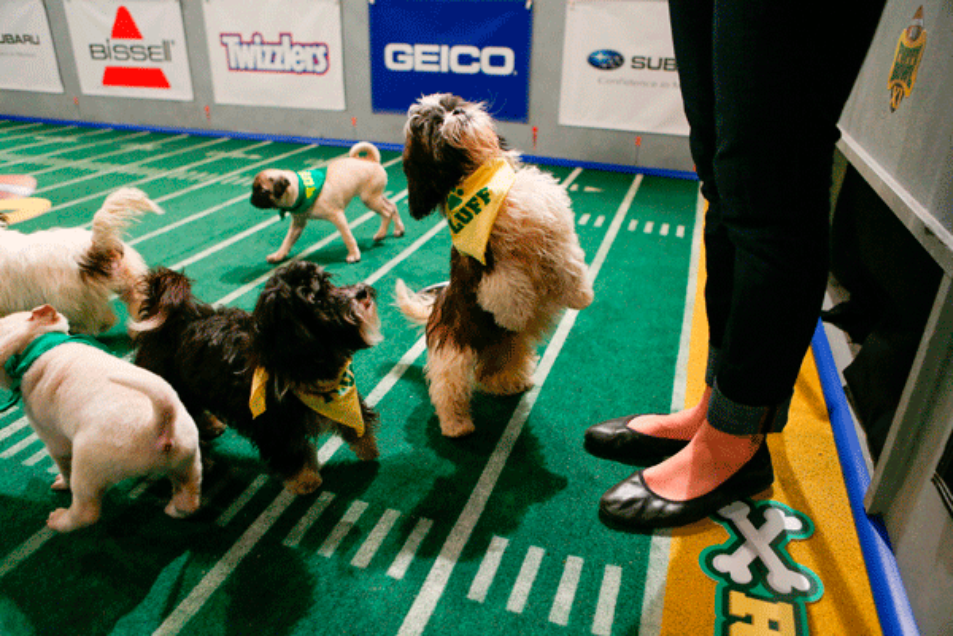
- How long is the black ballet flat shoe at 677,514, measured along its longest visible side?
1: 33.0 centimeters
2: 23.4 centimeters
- 2
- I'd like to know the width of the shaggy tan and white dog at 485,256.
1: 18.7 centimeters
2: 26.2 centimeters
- 2
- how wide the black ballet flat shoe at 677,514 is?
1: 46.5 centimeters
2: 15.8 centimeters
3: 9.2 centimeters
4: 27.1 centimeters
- 3
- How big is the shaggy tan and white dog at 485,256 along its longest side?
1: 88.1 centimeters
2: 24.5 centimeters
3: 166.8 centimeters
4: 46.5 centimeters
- 4
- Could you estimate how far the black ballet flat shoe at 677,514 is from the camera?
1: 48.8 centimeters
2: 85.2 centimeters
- 2
